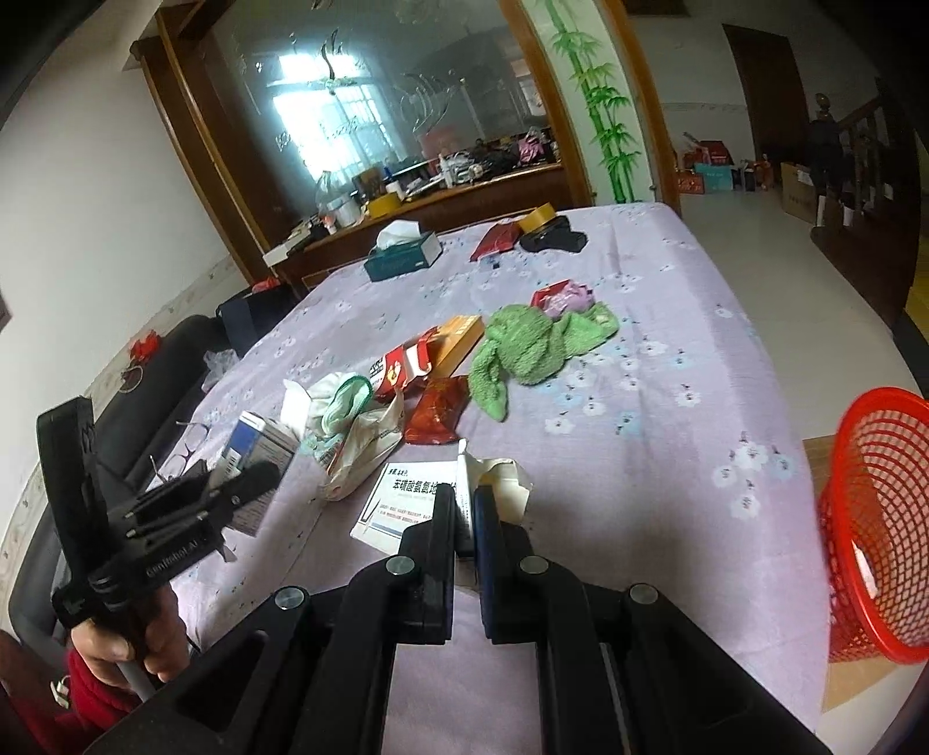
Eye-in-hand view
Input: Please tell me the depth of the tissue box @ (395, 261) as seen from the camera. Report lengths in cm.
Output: 67.7
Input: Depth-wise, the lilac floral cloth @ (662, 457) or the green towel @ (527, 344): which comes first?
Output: lilac floral cloth
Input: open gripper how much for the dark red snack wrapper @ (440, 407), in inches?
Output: 1.5
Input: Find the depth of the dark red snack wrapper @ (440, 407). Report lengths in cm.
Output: 29.8
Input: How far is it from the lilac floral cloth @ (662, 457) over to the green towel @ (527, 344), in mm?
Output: 133
